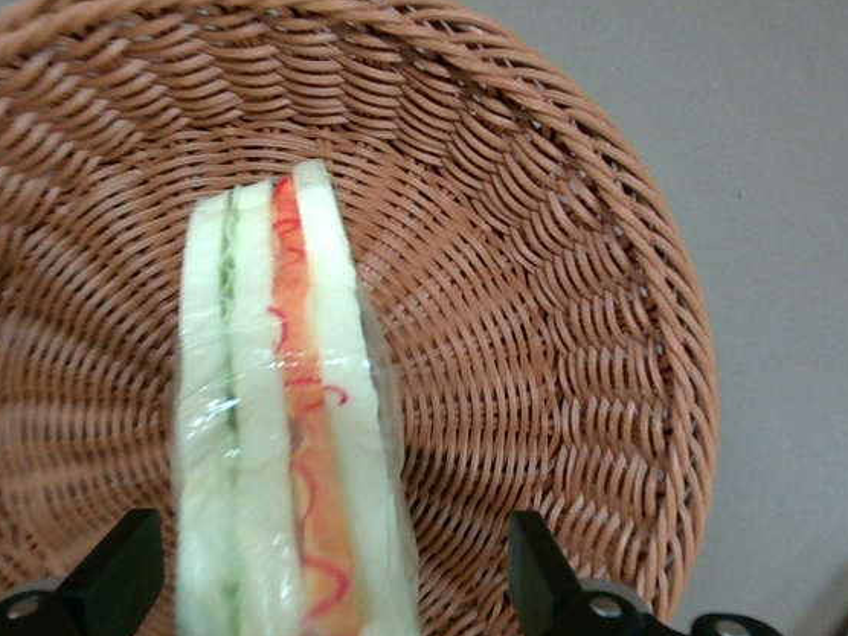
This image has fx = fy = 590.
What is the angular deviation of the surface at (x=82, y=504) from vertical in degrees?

88

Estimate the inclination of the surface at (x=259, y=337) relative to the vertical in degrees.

47

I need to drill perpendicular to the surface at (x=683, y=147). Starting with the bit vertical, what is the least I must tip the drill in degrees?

0

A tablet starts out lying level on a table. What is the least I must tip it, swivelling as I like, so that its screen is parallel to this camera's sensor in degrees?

8

